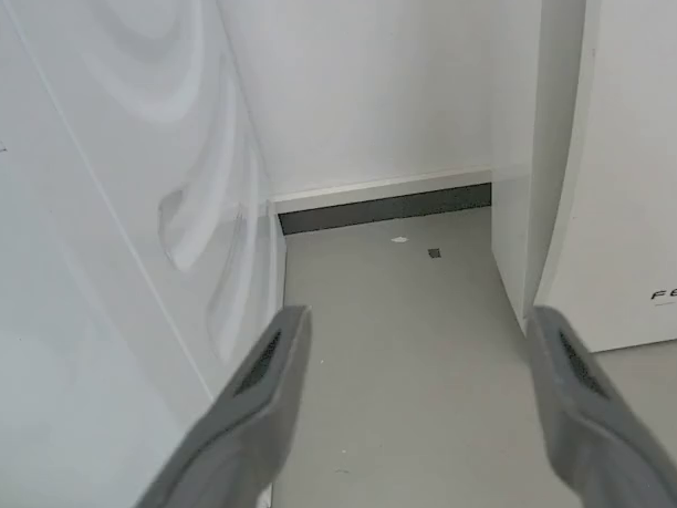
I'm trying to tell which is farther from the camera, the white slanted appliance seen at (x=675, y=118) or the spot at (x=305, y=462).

The spot at (x=305, y=462) is the farther one.

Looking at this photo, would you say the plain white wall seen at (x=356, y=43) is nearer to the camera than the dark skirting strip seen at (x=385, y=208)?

yes

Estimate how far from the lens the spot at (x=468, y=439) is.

I'd say 54.7cm.

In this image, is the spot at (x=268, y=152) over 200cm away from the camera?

no

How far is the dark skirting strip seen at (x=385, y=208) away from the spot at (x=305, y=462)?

43.9cm or so.

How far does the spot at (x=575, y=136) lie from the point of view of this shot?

Roughly 41.1cm from the viewpoint.

